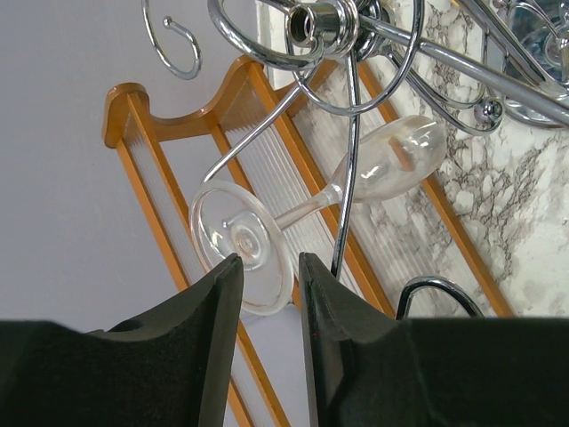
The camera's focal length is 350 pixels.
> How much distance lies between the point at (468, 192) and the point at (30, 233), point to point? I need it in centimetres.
56.5 cm
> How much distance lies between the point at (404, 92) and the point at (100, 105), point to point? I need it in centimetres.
41.2 cm
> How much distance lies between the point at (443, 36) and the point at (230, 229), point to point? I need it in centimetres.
36.5 cm
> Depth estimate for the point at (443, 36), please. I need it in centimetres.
38.6 cm
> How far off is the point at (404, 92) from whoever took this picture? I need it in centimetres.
43.9 cm
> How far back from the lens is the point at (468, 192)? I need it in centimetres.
41.5 cm
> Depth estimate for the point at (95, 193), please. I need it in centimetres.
50.5 cm
